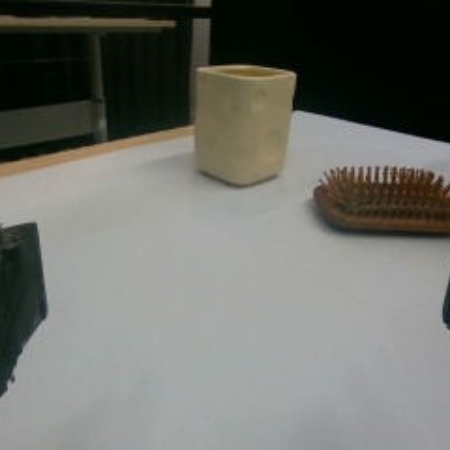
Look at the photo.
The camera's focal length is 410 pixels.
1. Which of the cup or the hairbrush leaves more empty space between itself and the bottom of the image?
the cup
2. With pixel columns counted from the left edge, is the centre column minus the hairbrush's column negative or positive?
negative
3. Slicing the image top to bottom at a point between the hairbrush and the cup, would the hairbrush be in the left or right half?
right
